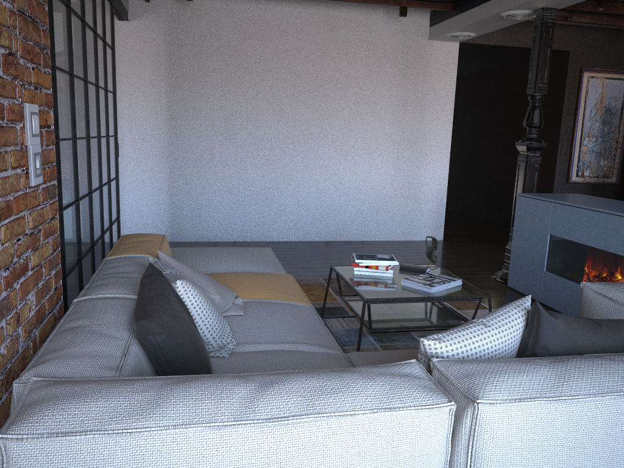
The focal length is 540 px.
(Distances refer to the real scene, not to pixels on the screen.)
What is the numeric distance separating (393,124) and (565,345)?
510 centimetres

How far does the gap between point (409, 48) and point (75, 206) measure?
4.49m

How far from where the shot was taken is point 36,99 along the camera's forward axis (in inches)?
70.7

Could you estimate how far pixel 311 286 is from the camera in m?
4.57

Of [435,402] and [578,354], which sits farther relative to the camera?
[578,354]

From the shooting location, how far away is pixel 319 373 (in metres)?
1.40

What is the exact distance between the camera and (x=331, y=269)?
3622mm

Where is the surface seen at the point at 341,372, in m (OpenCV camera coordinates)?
(0.08, 0.35, 1.42)

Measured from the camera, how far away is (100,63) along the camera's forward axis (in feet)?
13.6

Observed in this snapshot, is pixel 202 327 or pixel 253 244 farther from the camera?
pixel 253 244

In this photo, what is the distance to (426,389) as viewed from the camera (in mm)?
1350

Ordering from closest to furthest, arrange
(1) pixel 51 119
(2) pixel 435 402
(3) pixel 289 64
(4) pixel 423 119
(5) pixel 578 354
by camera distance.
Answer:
(2) pixel 435 402, (5) pixel 578 354, (1) pixel 51 119, (3) pixel 289 64, (4) pixel 423 119

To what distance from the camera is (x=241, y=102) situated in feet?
19.9

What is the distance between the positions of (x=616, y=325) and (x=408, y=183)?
4998mm

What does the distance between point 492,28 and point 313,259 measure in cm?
303

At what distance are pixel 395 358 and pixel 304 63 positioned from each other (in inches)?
184

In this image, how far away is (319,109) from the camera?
627 centimetres

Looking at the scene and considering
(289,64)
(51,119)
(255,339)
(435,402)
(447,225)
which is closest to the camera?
(435,402)

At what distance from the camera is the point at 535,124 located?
4739 millimetres

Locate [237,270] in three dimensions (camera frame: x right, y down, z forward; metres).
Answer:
(-0.49, 0.22, 3.59)

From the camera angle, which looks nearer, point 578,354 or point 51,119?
point 578,354

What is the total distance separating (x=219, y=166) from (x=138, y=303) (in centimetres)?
448

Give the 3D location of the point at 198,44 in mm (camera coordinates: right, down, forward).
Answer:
(-1235, -2094, 5872)
